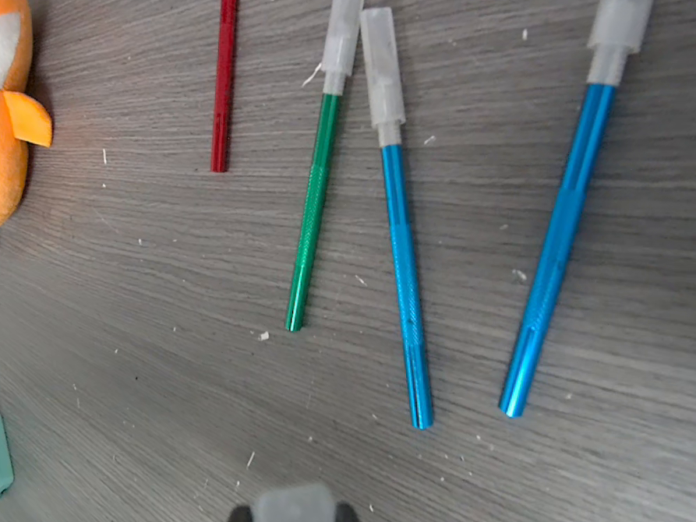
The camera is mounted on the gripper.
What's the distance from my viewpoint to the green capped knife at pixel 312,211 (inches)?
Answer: 8.5 in
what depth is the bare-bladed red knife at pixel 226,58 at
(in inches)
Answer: 9.7 in
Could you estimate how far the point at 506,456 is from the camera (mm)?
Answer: 179 mm
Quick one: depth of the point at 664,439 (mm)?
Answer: 152 mm
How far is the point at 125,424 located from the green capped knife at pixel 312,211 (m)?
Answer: 0.209 m
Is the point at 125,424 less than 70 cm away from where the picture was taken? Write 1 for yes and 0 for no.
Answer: 1
